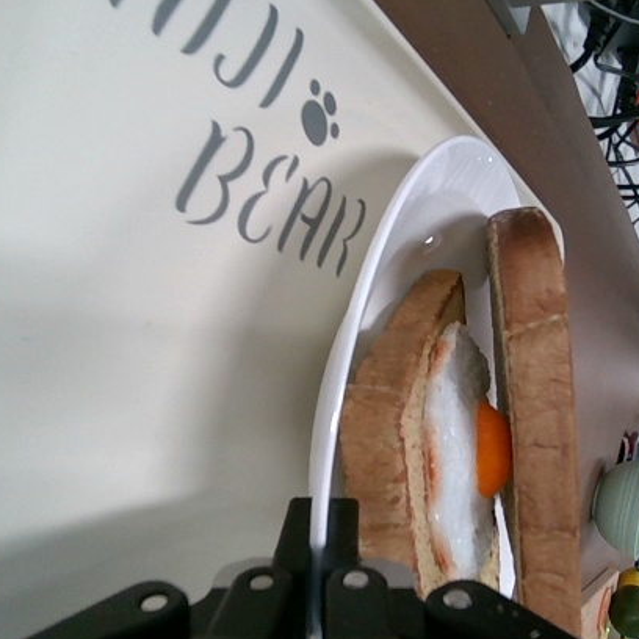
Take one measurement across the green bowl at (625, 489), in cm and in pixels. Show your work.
Real size ≈ 10.4 cm
Edge pixels: (614, 547), (632, 460)
Apparent size = sqrt((632 - 614)^2 + (547 - 460)^2) = 89 px
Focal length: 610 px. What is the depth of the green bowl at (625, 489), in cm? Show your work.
Depth = focal length * real size / apparent size = 610 * 10.4 / 89 = 71.3 cm
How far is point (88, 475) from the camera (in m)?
0.141
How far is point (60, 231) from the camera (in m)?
0.128
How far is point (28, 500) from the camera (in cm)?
13.0
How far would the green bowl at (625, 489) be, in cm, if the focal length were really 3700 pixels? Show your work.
Depth = focal length * real size / apparent size = 3700 * 10.4 / 89 = 432.4 cm
